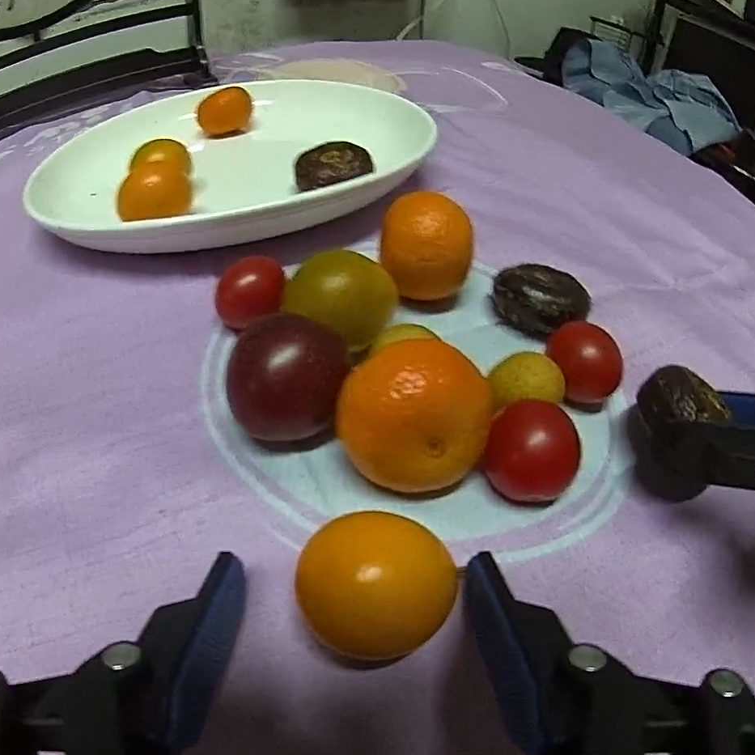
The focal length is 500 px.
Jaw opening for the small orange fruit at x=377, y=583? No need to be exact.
3 centimeters.

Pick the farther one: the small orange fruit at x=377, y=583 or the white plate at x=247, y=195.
The white plate.

